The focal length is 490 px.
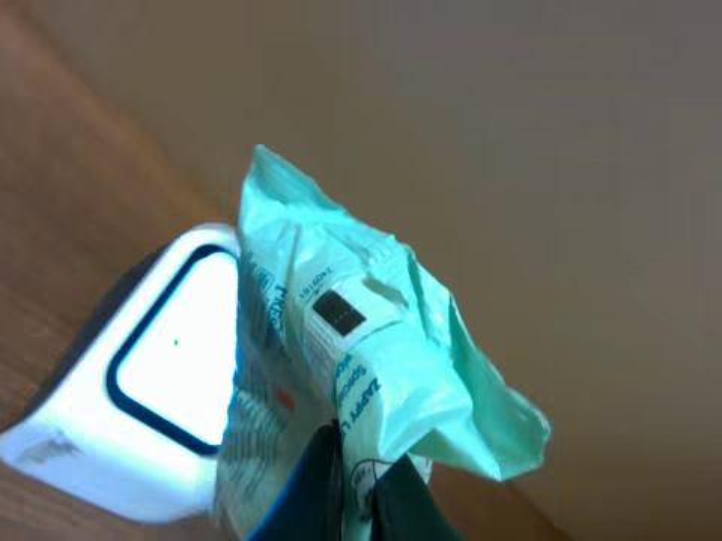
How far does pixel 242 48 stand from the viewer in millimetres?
274

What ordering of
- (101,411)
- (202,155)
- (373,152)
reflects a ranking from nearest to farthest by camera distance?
1. (101,411)
2. (373,152)
3. (202,155)

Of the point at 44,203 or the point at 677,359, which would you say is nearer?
the point at 44,203

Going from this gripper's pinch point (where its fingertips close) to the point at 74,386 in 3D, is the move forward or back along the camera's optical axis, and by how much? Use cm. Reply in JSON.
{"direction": "forward", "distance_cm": 9.2}

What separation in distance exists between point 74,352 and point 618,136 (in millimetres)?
292

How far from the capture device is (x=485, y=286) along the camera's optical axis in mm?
362

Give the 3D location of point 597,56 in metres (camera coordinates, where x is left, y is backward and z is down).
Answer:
(-0.116, -0.238, -0.105)

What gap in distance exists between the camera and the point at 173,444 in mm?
211

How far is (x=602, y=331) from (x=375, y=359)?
13.29 inches

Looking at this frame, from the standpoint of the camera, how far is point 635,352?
37.3 centimetres

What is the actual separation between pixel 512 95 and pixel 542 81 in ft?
0.05

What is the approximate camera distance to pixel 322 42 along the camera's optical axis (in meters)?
0.26

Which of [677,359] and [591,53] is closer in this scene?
[591,53]

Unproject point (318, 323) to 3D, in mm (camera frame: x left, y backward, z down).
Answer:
(8, -88, 10)

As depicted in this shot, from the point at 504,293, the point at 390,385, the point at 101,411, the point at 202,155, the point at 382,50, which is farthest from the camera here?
the point at 504,293

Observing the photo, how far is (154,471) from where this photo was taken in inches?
8.14

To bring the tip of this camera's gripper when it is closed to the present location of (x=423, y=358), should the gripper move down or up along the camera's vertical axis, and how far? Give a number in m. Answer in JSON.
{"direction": "up", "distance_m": 0.019}

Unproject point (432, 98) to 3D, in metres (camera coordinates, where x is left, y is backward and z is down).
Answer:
(-0.040, -0.271, -0.096)

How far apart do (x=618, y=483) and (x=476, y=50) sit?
1.576 feet

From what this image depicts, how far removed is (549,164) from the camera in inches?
11.12

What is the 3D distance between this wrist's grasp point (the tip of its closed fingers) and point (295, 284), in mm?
34

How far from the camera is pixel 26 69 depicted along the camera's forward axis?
27.7 cm

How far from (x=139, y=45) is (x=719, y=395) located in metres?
0.49

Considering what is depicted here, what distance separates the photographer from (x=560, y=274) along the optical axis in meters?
0.34

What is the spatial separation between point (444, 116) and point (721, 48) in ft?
0.43

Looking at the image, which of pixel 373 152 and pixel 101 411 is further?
pixel 373 152

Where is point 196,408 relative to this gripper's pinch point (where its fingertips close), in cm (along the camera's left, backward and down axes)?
(7.3, -12.4, 2.7)
